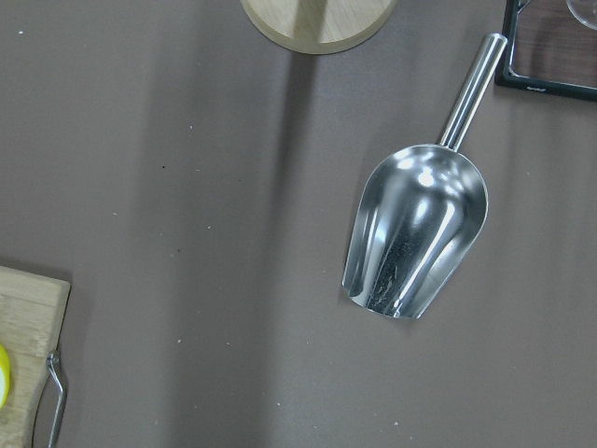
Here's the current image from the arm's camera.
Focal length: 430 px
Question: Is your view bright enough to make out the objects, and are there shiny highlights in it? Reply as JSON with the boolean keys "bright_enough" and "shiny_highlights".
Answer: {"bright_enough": true, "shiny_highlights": true}

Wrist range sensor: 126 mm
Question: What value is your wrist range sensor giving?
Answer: My wrist range sensor reads 126 mm.

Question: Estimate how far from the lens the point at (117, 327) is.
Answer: 38.4cm

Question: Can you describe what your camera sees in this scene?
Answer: I see a shiny metal scoop lying on a plain grey-brown surface. Around the edges, partly out of view, are a round pale disc at the top, a dark-framed item at the top right, and a wooden piece with something yellow and a thin metal rod at the left.

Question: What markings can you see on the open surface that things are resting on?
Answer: It is mostly plain, with small dark specks scattered across it.

